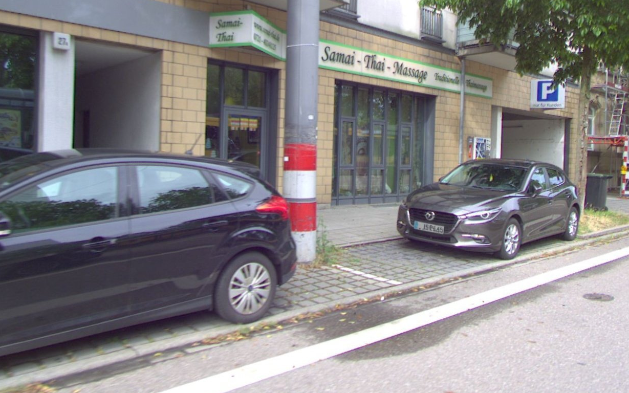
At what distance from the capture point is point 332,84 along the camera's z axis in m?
13.0

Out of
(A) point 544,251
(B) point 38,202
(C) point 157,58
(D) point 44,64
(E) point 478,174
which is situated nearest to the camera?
(B) point 38,202

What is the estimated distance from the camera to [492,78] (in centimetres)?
1634

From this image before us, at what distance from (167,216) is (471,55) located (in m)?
13.2

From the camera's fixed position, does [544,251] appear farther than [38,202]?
Yes

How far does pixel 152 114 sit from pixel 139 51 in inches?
45.7

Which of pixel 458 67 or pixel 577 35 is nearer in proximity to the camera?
pixel 577 35

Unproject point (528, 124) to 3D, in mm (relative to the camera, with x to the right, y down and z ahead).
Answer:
(9356, -3055, 22436)

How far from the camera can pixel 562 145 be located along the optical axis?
2148cm

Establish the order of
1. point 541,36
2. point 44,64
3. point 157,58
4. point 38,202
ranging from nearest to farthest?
point 38,202 < point 44,64 < point 157,58 < point 541,36

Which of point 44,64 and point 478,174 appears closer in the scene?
point 44,64

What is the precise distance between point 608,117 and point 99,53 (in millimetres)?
22475

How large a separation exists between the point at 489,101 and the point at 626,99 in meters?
11.7

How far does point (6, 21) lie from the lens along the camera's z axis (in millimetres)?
7101

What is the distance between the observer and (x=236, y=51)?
978 cm

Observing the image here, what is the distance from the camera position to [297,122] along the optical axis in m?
11.0

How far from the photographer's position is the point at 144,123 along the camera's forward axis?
952 centimetres

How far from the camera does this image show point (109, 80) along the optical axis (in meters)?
10.8

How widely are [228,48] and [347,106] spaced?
449cm

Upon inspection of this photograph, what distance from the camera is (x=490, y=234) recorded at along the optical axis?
294 inches

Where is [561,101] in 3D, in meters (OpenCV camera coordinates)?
(8.70, -3.27, 18.10)

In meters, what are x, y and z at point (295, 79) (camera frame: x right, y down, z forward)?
(-0.40, -2.42, 10.74)

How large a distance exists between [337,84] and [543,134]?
13.2 meters
